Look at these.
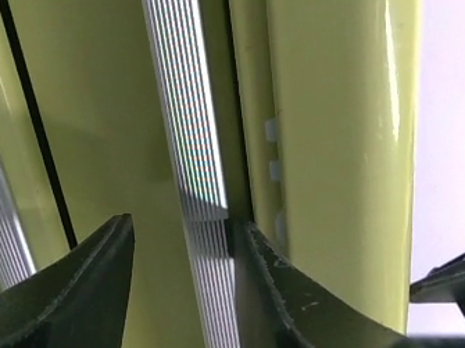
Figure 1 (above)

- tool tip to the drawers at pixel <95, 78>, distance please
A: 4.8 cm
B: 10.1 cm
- A
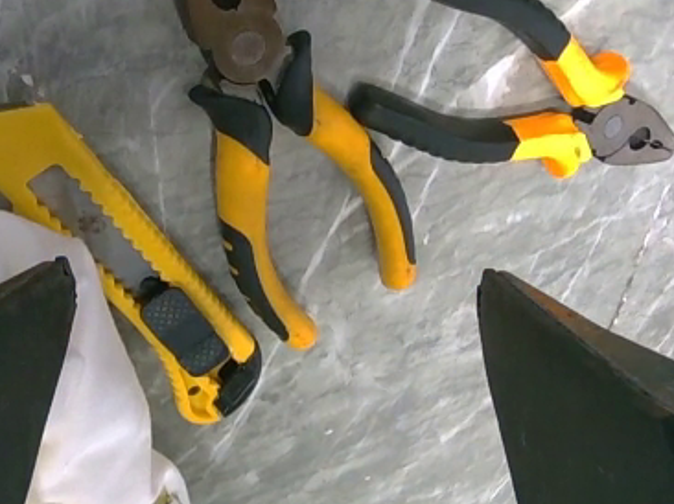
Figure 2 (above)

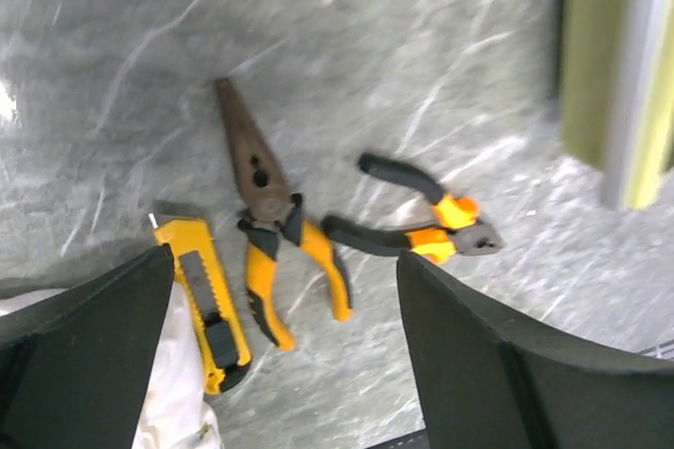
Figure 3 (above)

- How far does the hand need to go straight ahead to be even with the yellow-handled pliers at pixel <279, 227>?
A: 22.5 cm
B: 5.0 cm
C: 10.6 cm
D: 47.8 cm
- B
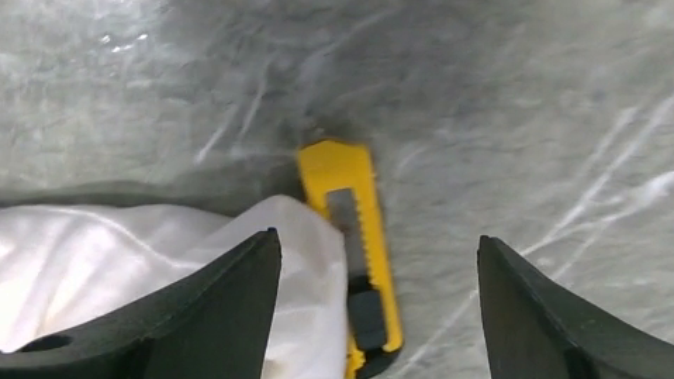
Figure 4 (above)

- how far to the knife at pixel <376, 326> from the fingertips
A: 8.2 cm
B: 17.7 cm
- A
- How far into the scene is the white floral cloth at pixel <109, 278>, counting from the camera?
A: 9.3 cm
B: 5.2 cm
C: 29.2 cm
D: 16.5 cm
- D
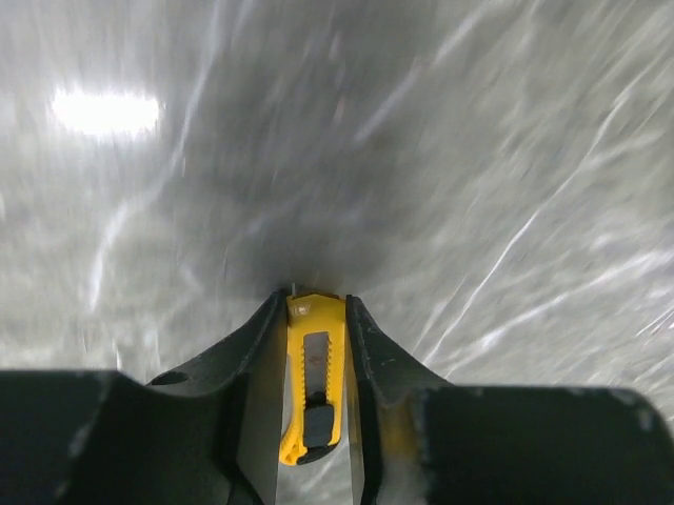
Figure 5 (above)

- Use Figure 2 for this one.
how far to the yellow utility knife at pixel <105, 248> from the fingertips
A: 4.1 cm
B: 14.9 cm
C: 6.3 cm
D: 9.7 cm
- C
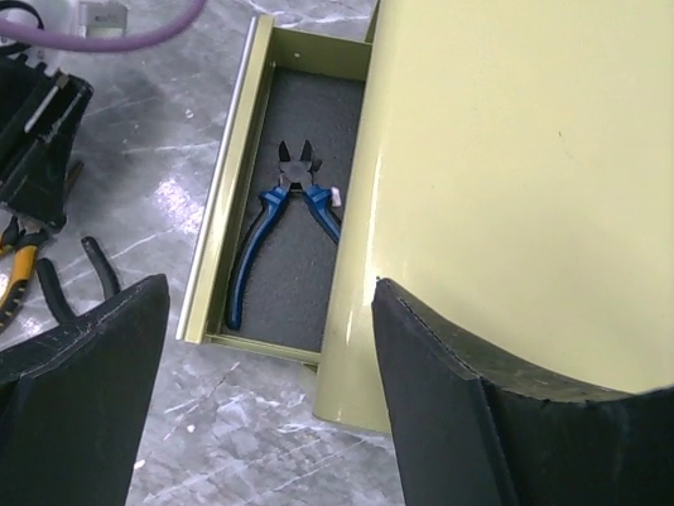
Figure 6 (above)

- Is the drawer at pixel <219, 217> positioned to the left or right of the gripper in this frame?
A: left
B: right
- A
